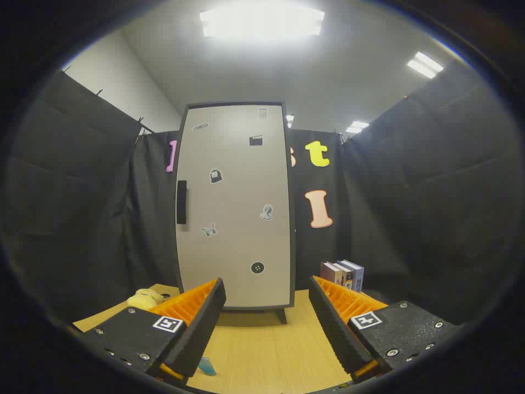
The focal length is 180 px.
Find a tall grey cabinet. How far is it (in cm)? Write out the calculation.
Position in the image: (237, 204)
Endpoints: (176, 212), (290, 210)
Apparent size = √((290 − 176)² + (212 − 210)²) = 114 px
Real size ≈ 34.2 cm
Depth = focal length × real size ÷ apparent size = 180 × 34.2 ÷ 114 = 54.0 cm
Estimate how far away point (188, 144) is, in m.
0.532
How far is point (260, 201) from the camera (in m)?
0.525
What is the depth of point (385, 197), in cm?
92.5
